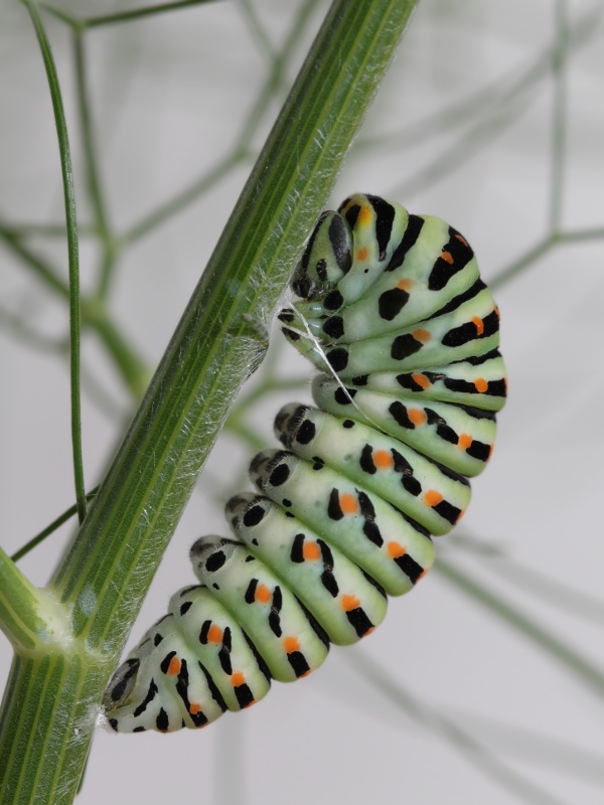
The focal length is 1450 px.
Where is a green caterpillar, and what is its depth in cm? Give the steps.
Pixel: (337, 472)
Opposite edges: (200, 726), (458, 234)
Apparent size = sqrt((458 - 200)^2 + (726 - 234)^2) = 556 px
Real size ≈ 2.8 cm
Depth = focal length * real size / apparent size = 1450 * 2.8 / 556 = 7.3 cm
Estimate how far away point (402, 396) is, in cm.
7.4
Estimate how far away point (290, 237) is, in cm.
6.1
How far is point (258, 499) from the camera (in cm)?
7.4
